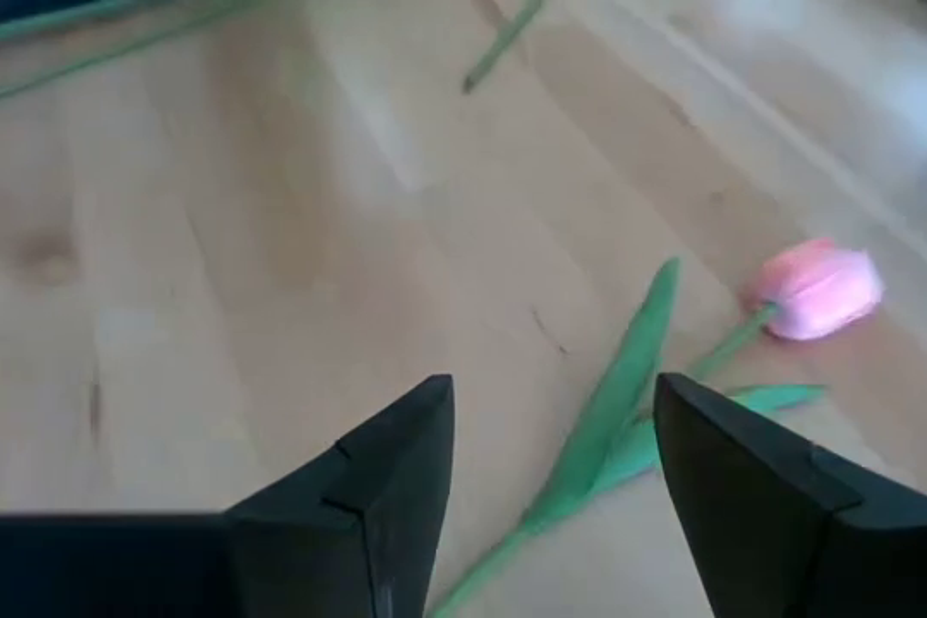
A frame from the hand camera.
- What is the distance that the fingertips are from the leaves seen at <617, 404>? Answer in a sentence.
- The separation between the fingertips and the leaves seen at <617, 404> measures 98 mm.
